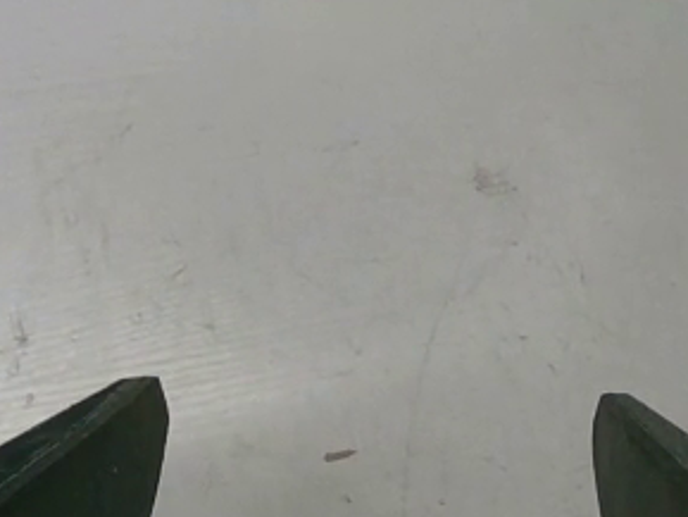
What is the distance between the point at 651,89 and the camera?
41.9 centimetres

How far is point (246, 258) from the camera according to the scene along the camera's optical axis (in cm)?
36.6

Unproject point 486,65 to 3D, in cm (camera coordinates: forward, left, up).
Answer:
(40.3, -6.2, 8.3)

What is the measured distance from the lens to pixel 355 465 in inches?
14.18

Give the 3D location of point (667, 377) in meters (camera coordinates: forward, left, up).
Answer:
(0.395, -0.140, -0.051)

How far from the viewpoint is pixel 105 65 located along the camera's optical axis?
36.9 cm

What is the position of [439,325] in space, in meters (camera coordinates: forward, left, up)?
(0.377, -0.039, -0.027)

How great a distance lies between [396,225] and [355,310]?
39 mm

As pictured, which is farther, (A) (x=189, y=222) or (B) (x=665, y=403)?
(B) (x=665, y=403)

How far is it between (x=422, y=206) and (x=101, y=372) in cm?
14.2

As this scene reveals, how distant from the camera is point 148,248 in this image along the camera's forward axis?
1.179ft

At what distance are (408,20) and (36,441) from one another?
31.5cm

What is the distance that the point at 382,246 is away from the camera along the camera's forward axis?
37.9 cm

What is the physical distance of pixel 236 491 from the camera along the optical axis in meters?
0.349

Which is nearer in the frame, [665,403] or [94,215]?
[94,215]

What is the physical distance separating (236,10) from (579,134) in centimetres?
15.4

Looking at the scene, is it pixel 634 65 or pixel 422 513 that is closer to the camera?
pixel 422 513

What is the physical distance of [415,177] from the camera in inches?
15.25

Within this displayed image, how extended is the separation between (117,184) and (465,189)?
139 mm

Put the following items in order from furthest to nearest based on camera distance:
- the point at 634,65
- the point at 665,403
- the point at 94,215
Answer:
the point at 634,65 → the point at 665,403 → the point at 94,215

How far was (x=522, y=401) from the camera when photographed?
1.243 feet

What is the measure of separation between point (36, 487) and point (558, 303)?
313 millimetres

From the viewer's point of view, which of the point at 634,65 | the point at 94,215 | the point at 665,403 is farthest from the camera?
the point at 634,65
